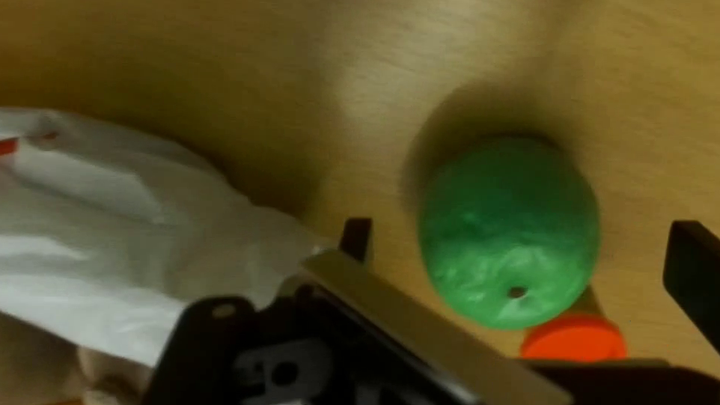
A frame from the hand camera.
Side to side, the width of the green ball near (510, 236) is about 7.5 centimetres.
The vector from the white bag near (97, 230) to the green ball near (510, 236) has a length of 14.1 centimetres.
